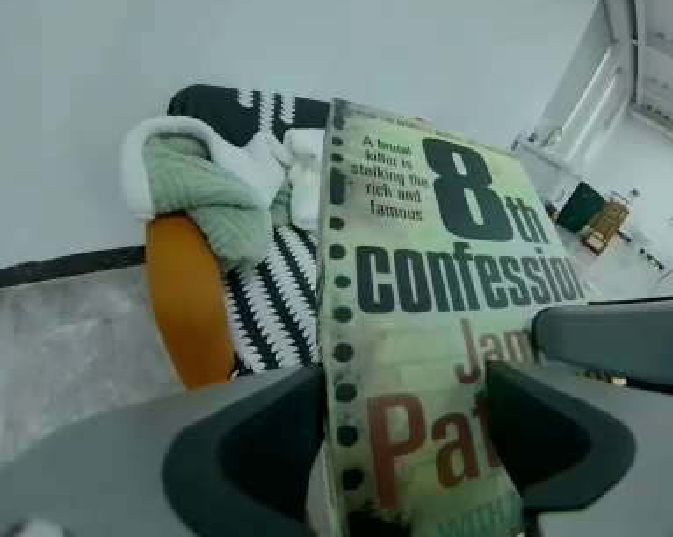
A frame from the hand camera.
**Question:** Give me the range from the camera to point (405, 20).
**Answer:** 27.0 inches

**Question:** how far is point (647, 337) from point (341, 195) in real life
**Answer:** 5.5 inches

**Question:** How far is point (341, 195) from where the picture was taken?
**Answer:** 4.3 inches

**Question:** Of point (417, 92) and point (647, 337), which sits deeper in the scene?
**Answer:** point (417, 92)

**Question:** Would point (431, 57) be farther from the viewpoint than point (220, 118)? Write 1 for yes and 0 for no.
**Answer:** 1

